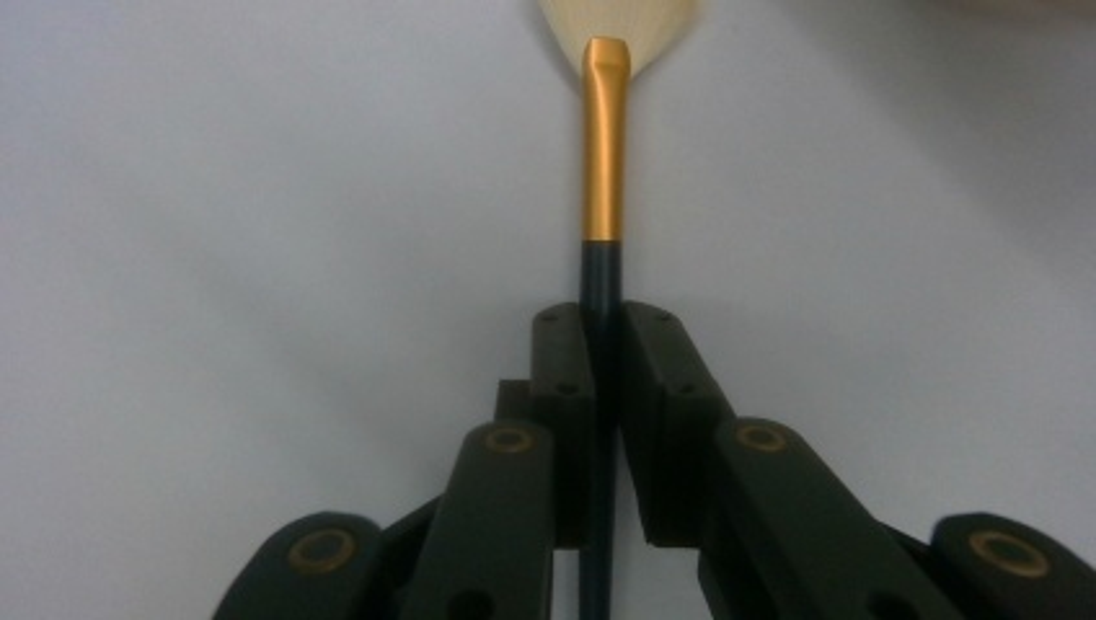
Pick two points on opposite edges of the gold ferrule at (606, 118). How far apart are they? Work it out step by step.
Actual size ≈ 3.3 cm
Edges: (606, 40), (606, 238)
Size in the image = 238 − 40 = 198 px
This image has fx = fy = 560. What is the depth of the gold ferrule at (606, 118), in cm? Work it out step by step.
Distance = focal length × actual size ÷ size in the image = 560 × 3.3 ÷ 198 = 9.3 cm
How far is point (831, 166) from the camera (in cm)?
11.0
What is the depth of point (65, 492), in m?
0.12
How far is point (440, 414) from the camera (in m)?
0.12
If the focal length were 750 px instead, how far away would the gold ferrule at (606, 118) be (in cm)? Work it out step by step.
Distance = focal length × actual size ÷ size in the image = 750 × 3.3 ÷ 198 = 12.5 cm
